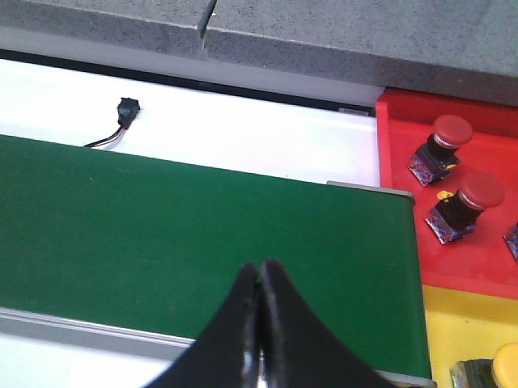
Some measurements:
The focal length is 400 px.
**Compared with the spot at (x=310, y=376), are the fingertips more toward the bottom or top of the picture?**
Top.

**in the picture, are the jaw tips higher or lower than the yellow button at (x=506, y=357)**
Higher.

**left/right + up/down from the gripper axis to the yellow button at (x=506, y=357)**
162 mm right and 130 mm down.

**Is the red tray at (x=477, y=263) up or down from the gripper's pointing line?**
Down.

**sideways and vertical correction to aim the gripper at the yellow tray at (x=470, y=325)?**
184 mm right and 170 mm down.

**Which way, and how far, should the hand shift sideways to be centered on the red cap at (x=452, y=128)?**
186 mm right.

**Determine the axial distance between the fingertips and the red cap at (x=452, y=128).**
290 mm.

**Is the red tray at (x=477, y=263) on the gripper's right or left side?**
Right.

